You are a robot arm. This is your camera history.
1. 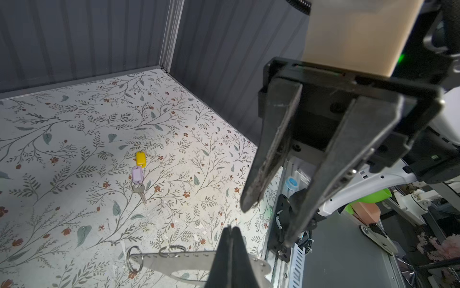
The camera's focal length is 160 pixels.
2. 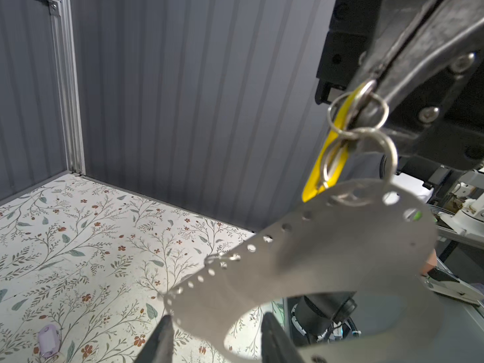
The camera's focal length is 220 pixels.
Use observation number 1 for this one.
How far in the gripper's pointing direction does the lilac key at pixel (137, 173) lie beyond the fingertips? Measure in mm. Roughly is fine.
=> 267 millimetres.
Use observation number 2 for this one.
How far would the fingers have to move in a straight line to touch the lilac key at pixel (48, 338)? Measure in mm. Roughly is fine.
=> 381 millimetres.
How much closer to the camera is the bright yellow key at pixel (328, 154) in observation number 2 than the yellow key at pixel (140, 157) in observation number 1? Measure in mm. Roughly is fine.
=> 348 millimetres.
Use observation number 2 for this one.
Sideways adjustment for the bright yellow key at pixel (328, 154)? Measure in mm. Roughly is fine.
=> 43 millimetres to the right.
